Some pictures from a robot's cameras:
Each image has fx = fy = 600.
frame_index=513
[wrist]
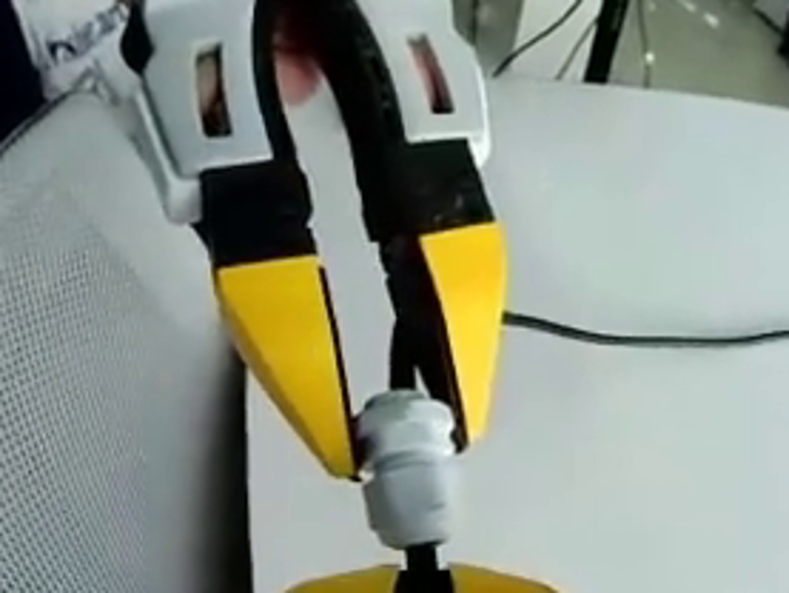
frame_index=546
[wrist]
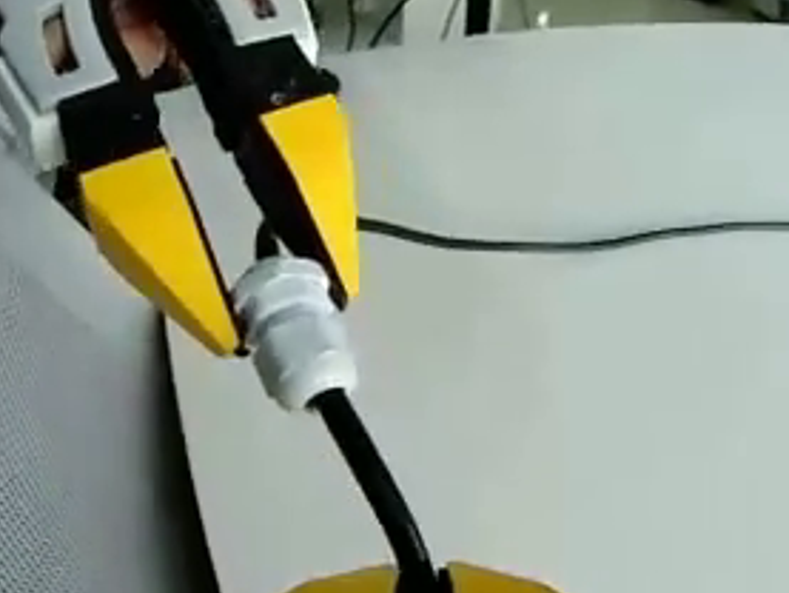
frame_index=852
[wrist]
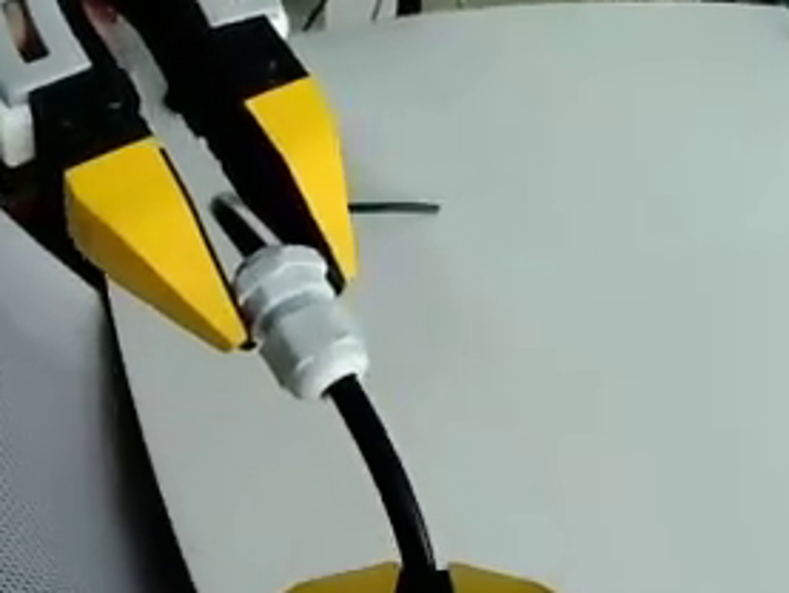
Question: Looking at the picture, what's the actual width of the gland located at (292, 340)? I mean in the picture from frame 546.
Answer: About 2.2 cm

